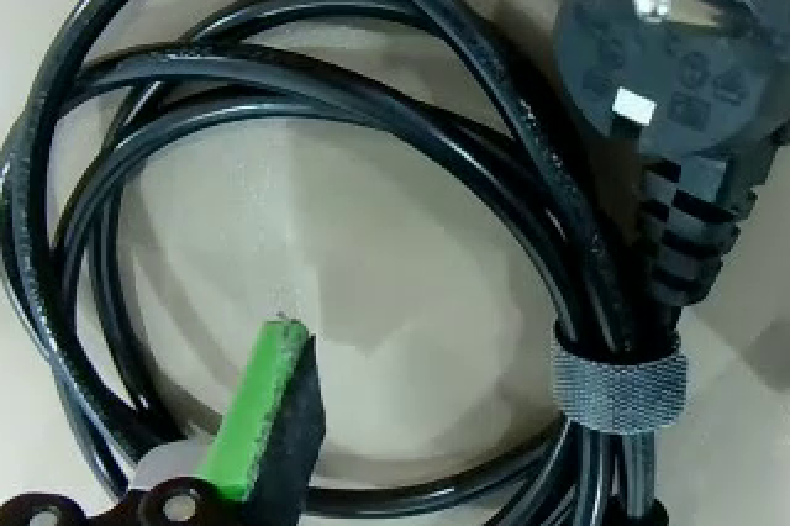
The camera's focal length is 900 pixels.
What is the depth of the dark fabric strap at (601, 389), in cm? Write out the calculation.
True size ≈ 2.0 cm
Edge pixels: (554, 387), (687, 395)
Size in pixels = √((687 - 554)² + (395 - 387)²) = 133 px
Distance from the camera = focal length · true size / size in pixels = 900 · 2.0 / 133 = 13.5 cm
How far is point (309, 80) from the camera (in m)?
0.130
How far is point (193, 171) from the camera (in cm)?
15.2
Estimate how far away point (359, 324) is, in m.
0.159
